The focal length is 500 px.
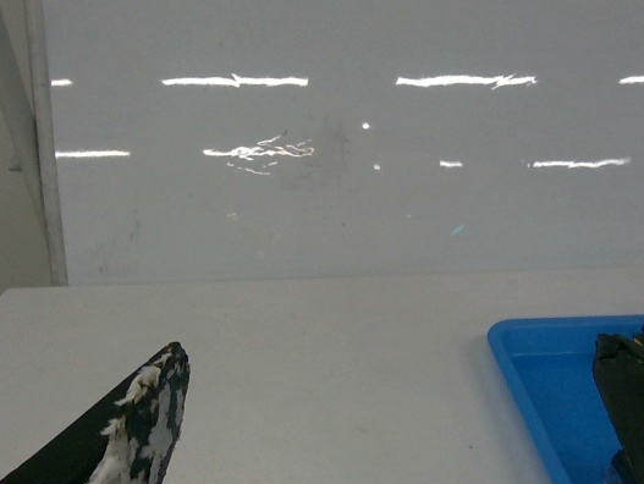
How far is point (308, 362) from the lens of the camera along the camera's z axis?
49.2cm

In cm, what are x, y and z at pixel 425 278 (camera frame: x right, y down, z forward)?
(13.1, 4.6, 61.1)

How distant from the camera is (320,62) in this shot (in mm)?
592

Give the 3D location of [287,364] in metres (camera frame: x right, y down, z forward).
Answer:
(-0.033, 0.122, 0.490)

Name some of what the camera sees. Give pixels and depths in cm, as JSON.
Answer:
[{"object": "white counter", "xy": [319, 369], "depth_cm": 48.2}]

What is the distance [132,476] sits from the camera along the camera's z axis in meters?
0.077

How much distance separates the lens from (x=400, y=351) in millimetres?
497

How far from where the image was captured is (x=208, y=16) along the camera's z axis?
579 mm

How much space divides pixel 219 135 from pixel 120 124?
0.117m

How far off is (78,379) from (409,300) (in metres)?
0.353

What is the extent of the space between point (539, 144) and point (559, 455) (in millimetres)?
398

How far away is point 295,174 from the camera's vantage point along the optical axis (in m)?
0.624

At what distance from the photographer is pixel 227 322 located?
1.815ft

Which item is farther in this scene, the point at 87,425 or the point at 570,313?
the point at 570,313

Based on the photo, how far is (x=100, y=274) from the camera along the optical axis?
2.135ft

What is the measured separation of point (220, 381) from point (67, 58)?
41.4cm

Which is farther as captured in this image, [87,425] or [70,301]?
[70,301]
